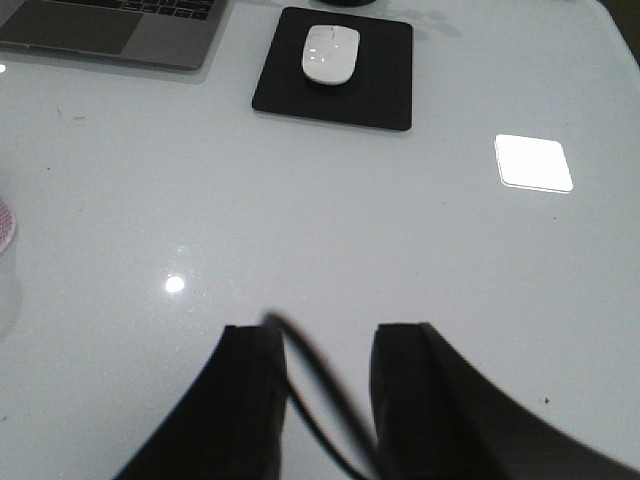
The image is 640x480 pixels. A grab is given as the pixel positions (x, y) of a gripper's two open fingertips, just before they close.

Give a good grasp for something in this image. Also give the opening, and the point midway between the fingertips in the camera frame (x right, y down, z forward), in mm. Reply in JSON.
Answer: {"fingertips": [[294, 57], [364, 67]], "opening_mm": 79, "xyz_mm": [14, -185, 551]}

